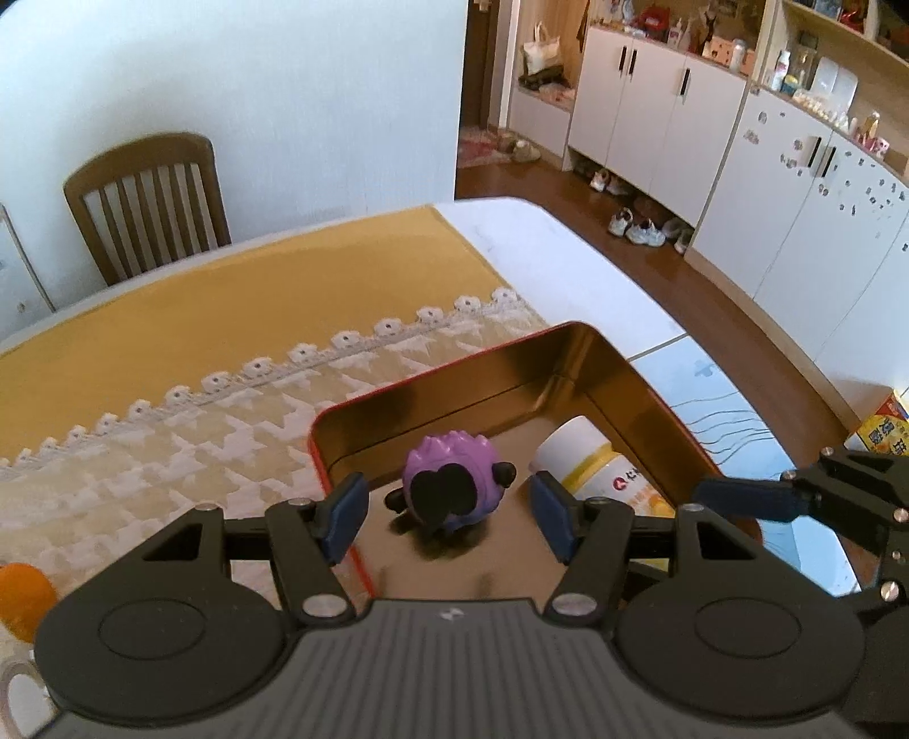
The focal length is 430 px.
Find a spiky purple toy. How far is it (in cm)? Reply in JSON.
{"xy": [455, 481], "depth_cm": 19.1}
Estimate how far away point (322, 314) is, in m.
0.33
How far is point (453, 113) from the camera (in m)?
1.04
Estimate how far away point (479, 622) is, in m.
0.06
